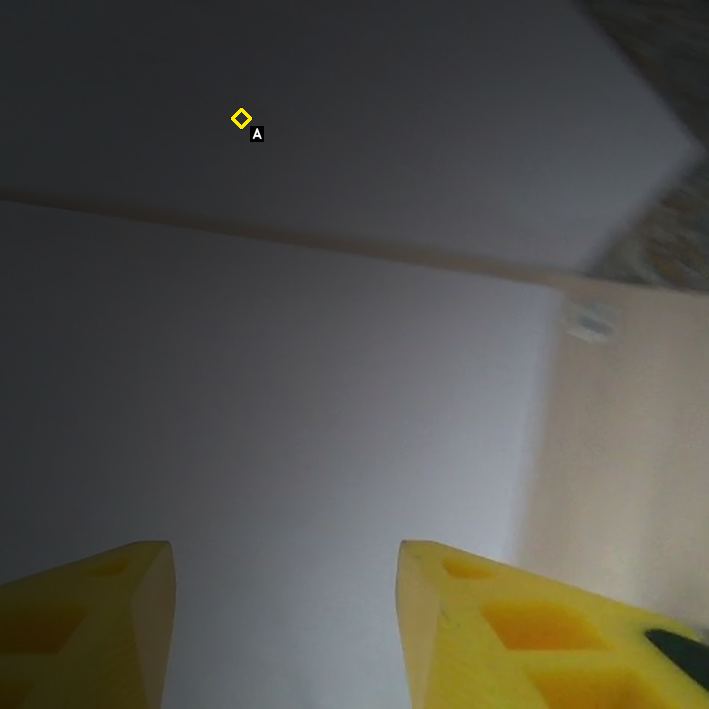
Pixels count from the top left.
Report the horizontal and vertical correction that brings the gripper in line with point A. 0.013 metres left / 0.061 metres up
